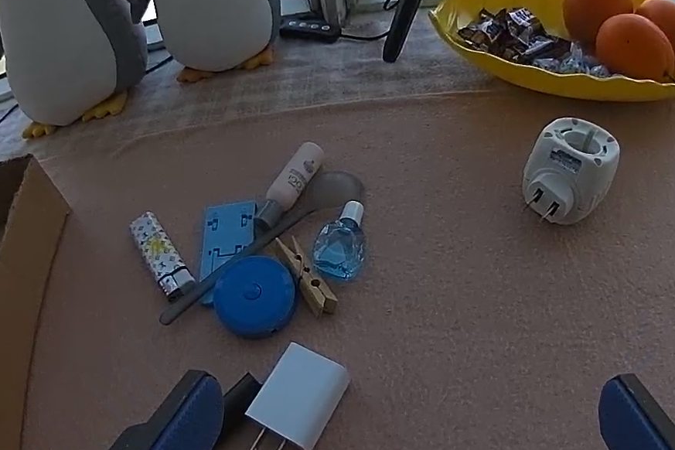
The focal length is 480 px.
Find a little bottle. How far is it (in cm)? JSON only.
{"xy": [339, 246], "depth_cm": 28.4}
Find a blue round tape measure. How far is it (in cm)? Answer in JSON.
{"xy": [253, 291], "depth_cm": 26.8}
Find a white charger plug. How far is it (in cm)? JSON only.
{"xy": [571, 166], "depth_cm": 27.7}
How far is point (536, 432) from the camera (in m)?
0.227
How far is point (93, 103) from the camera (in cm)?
41.5
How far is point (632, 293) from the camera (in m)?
0.272
